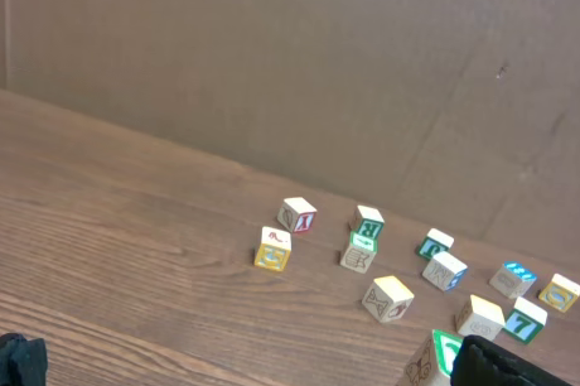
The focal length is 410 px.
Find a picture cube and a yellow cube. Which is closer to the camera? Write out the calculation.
Picture cube: at (275, 239), depth ≈ 40.7 cm
Yellow cube: at (561, 293), depth ≈ 48.1 cm
Comparison: 40.7 < 48.1
Answer: picture cube
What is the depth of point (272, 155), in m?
0.63
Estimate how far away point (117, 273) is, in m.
0.35
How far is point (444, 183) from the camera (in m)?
0.59
